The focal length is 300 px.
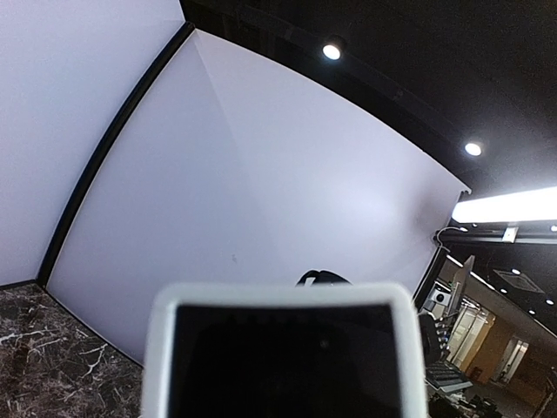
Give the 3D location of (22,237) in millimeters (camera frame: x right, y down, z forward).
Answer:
(-668, 73, 605)

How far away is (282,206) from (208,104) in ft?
1.177

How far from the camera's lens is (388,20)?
1.861 meters

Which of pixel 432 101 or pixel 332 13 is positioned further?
pixel 432 101

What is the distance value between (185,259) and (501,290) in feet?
19.468

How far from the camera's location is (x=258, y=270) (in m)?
0.779

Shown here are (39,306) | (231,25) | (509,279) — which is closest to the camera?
(39,306)

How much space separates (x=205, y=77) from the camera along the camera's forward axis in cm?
81.2

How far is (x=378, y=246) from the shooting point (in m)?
0.785

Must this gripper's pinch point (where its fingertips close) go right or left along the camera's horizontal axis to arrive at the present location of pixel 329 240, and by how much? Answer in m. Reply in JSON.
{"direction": "right", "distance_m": 0.153}

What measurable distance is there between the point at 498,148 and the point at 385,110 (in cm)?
122.8

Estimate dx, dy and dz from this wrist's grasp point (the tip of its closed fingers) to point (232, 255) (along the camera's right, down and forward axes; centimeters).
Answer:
(-10.4, 6.6, 68.8)

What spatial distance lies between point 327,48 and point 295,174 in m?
1.964

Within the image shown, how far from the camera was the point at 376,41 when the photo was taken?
2.125 metres

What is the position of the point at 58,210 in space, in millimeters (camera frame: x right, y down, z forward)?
(-627, 0, 729)

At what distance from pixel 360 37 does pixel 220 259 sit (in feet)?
7.586

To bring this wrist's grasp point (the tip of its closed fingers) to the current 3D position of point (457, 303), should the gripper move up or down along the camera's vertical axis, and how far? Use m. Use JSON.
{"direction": "down", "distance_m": 0.168}

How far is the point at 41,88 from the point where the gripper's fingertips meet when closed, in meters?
0.686

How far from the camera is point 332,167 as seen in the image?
31.36 inches

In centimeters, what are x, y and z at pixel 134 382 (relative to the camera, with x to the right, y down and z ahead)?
(-4.6, 5.8, 8.1)

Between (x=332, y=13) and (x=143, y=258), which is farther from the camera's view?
(x=332, y=13)

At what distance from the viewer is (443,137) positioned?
2497 millimetres

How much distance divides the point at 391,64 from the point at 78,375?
2.835 meters

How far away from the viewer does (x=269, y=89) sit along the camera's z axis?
2.655ft

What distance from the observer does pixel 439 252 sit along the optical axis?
2.529 ft

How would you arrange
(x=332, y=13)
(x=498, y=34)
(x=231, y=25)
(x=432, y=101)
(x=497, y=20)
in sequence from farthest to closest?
(x=231, y=25), (x=432, y=101), (x=332, y=13), (x=498, y=34), (x=497, y=20)

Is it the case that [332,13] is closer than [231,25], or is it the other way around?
[332,13]
